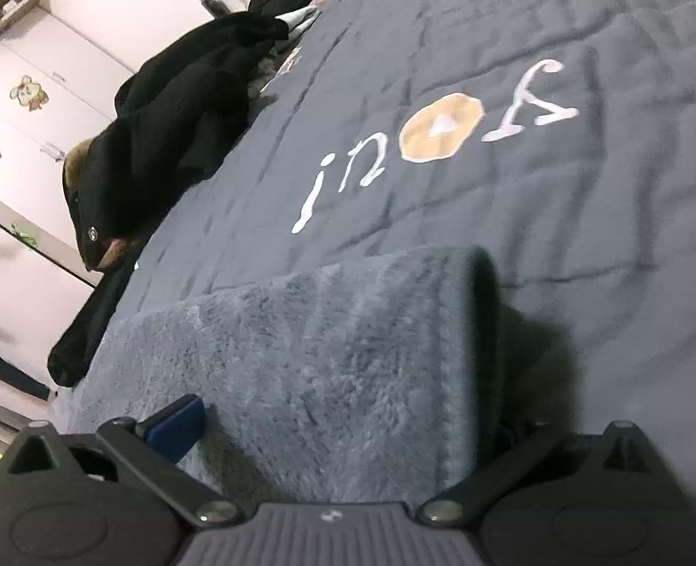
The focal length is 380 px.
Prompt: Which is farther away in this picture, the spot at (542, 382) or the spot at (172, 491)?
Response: the spot at (542, 382)

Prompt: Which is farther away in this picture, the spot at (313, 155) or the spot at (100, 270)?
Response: the spot at (100, 270)

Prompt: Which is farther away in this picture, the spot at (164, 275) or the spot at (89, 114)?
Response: the spot at (89, 114)

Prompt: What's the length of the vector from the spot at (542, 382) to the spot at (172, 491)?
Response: 4.3 inches

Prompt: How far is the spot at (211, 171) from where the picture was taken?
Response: 18.9 inches

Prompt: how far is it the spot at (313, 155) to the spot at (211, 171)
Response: 9.3 inches

